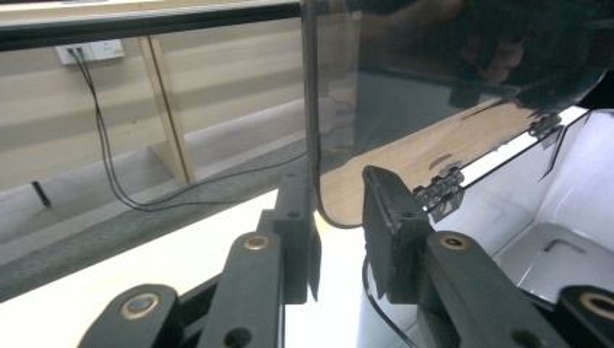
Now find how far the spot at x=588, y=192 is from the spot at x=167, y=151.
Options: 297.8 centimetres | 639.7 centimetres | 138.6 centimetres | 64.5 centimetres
138.6 centimetres

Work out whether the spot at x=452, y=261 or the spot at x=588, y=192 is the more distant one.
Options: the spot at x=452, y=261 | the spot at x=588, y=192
the spot at x=588, y=192

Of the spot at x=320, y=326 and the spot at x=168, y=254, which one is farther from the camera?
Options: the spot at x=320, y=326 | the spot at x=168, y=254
the spot at x=168, y=254

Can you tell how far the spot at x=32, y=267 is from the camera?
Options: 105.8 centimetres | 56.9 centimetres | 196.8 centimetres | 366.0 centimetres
105.8 centimetres

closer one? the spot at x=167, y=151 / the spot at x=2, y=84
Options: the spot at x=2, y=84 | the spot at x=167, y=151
the spot at x=2, y=84

